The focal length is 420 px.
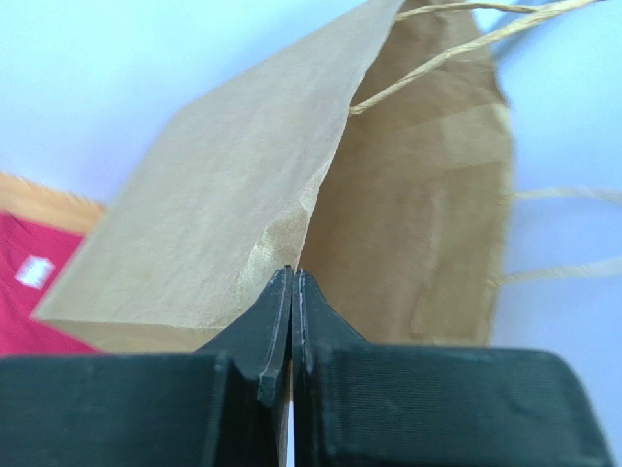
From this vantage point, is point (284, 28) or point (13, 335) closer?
point (284, 28)

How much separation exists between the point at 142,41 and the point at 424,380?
49.7 cm

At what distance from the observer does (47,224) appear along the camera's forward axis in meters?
0.613

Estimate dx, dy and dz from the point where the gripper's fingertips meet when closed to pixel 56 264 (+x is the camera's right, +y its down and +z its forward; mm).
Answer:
(-356, 28, 428)

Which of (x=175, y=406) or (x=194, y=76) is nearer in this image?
(x=175, y=406)

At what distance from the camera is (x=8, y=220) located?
1.866ft

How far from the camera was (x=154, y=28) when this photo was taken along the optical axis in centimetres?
42.7

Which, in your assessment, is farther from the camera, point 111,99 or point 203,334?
point 111,99

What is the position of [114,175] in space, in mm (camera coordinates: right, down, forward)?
(-298, -88, 617)

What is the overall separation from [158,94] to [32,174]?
0.940ft

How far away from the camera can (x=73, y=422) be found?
3.0 centimetres

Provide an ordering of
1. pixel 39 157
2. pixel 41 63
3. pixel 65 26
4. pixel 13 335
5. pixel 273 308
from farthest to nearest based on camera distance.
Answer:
pixel 39 157, pixel 13 335, pixel 41 63, pixel 65 26, pixel 273 308

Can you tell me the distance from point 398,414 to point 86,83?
1.838 feet

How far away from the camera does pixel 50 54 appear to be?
1.475 ft

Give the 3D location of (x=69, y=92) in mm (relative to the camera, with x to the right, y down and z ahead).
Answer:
(-295, -172, 492)

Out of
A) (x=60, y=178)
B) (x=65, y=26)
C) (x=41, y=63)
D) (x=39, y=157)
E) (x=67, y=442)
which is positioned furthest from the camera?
(x=60, y=178)

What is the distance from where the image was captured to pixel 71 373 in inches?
1.29

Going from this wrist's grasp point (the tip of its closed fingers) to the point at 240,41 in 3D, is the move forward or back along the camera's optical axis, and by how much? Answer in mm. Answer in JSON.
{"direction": "forward", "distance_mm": 289}

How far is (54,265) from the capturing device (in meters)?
0.575

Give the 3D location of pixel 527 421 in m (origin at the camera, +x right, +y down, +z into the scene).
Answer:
(0.016, 0.014, 0.032)

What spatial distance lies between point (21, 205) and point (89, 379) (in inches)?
28.17

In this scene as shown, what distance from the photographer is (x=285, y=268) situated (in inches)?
6.02

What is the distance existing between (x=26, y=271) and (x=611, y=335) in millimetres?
705

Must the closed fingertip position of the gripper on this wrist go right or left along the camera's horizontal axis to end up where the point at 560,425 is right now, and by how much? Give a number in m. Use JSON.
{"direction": "right", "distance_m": 0.026}

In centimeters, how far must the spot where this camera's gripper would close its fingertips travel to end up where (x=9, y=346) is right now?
52.9

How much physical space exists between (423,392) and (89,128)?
610 millimetres

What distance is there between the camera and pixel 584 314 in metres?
0.455
